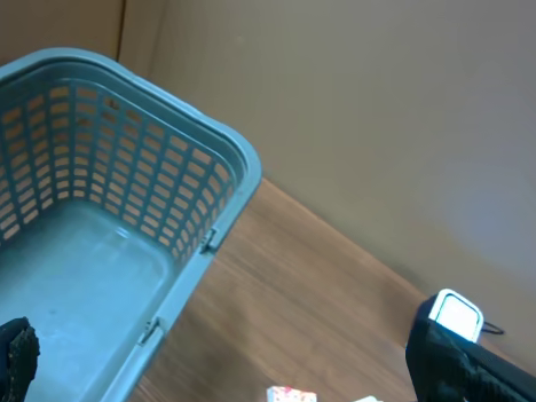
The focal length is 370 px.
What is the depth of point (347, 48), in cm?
63.7
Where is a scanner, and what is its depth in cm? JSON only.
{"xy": [455, 314], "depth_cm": 67.2}
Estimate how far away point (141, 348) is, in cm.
26.4
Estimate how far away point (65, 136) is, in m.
0.520
